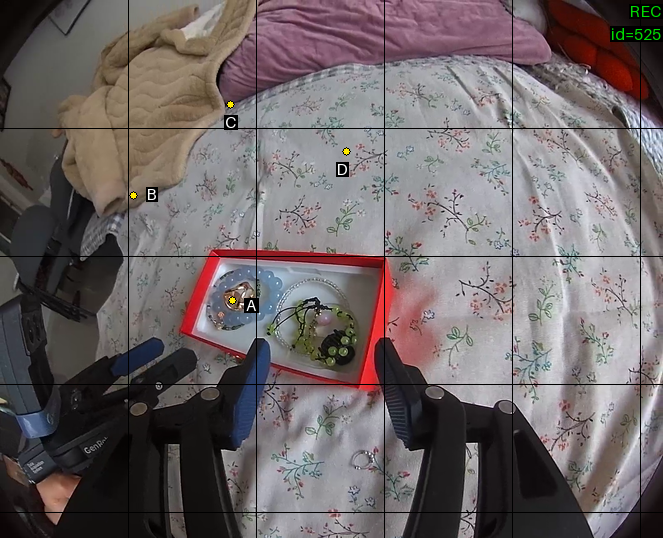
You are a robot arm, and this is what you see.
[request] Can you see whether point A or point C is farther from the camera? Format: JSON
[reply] {"value": "point C"}
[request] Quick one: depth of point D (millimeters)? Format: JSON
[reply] {"value_mm": 297}
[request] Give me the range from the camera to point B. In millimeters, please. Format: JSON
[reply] {"value_mm": 492}
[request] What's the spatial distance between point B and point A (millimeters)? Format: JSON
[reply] {"value_mm": 541}
